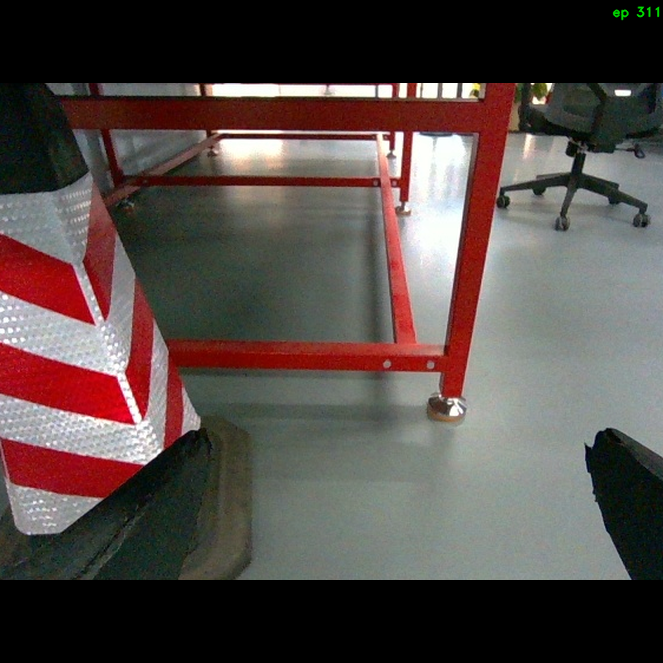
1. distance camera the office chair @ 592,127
1749mm.
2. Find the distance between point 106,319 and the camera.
Point 106,319 sits about 518mm away.
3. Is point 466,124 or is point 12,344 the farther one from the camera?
Point 466,124 is farther.
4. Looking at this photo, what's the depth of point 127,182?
Its depth is about 2077mm.
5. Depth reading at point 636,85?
Point 636,85 sits about 1683mm away.
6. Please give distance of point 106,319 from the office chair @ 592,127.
About 1903mm, straight-line.
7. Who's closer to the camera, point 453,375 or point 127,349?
The closer one is point 127,349.
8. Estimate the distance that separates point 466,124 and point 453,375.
Just about 432mm.
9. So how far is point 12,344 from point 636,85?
Straight line: 2081mm.
